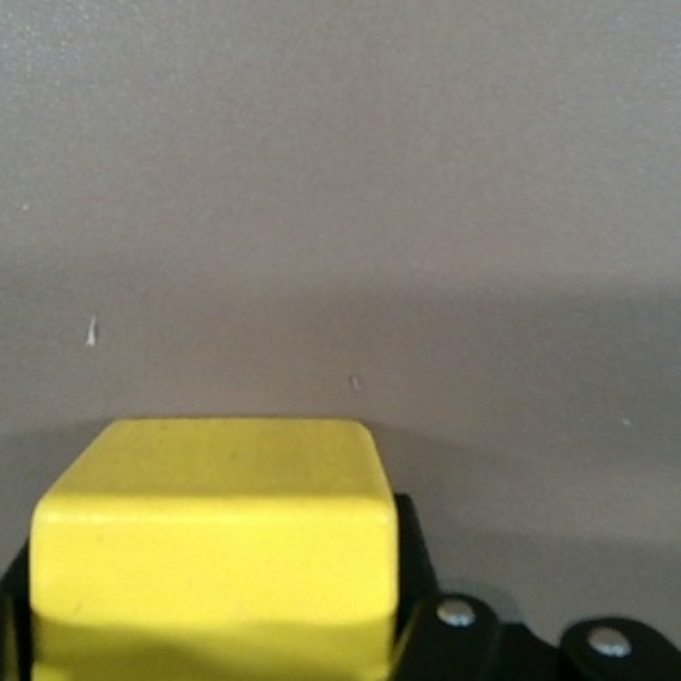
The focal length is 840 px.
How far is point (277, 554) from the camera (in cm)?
11.1
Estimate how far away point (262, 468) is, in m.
0.13
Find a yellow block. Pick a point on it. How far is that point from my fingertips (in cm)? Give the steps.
Where the fingertips would meet: at (240, 539), depth ≈ 16.4 cm
Yellow block: at (215, 554), depth ≈ 11.1 cm
Ahead = object depth - fingertip depth = 11.1 - 16.4 = -5.3 cm
Right of the fingertips ≈ 0.0 cm
Down from the fingertips ≈ -1.7 cm
Distance = √(ahead² + right² + down²) = √((-5.3)² + 0.0² + (-1.7)²) = 5.6 cm
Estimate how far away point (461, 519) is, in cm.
16.0
